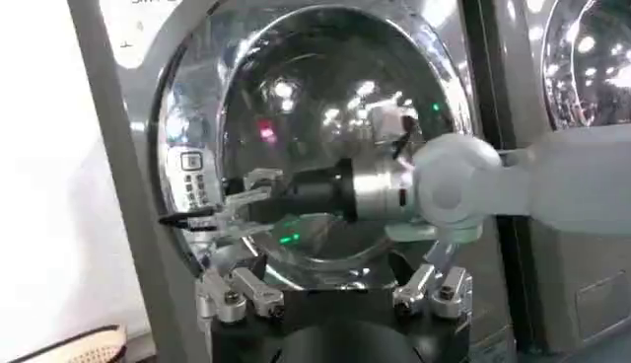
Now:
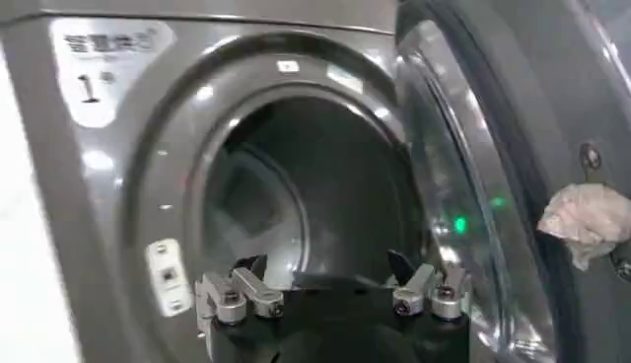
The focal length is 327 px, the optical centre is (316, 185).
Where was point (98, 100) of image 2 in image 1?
[131, 45]
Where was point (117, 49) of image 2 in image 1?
[148, 1]
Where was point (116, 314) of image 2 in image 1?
[146, 209]
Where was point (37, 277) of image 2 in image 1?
[101, 177]
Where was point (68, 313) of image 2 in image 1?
[119, 204]
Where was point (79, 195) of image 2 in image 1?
[121, 121]
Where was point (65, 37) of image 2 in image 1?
out of view
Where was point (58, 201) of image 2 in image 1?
[109, 124]
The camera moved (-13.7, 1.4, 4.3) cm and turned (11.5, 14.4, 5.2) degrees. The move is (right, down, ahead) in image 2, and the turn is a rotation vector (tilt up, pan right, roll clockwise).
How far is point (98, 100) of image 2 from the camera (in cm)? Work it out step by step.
Same point in image 1: (131, 45)
Lens distortion: small
With the camera's turn undone = (131, 45) rotated by (-11.5, -14.4, -5.2) degrees = (8, 121)
Disparity in x = 8 - 98 = -90 px
Pixels from centre = 8 - 316 = -308 px
Depth = (focal length * move right - pixels from centre * move ahead) / disparity = (327 * (-13.7) - (-308) * 4.3) / (-90) = (-4479.9 - (-1324.4)) / (-90) = -3155.5 / (-90) = 35.1 cm
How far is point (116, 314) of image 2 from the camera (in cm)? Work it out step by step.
Same point in image 1: (146, 209)
Lens distortion: small
With the camera's turn undone = (146, 209) rotated by (-11.5, -14.4, -5.2) degrees = (18, 313)
Disparity in x = 18 - 116 = -98 px
Pixels from centre = 18 - 316 = -298 px
Depth = (focal length * move right - pixels from centre * move ahead) / disparity = (327 * (-13.7) - (-298) * 4.3) / (-98) = (-4479.9 - (-1281.4)) / (-98) = -3198.5 / (-98) = 32.6 cm
